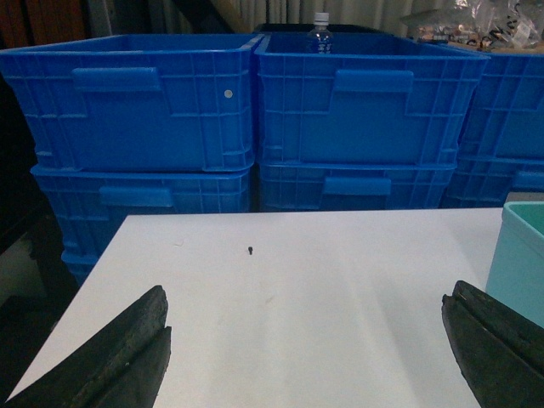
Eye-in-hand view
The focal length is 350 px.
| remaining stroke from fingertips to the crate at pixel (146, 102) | 37.3 cm |
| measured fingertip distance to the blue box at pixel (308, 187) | 44.7 cm |
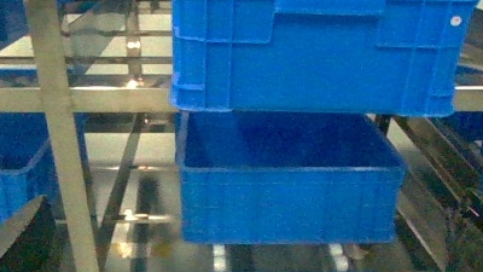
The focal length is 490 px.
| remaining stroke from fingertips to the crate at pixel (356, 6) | 36.4 cm |
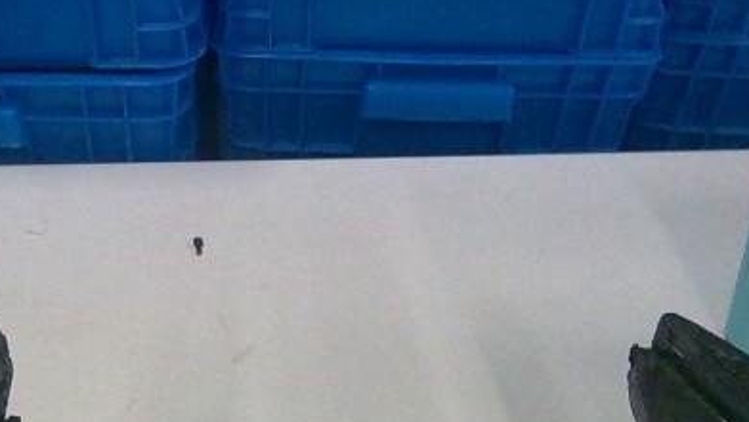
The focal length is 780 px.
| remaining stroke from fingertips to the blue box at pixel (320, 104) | 41.4 cm |
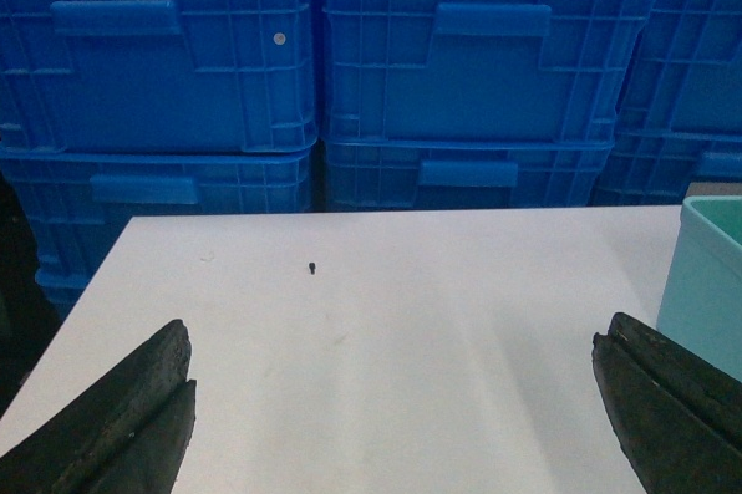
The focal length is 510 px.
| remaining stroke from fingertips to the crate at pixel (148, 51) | 37.3 cm |
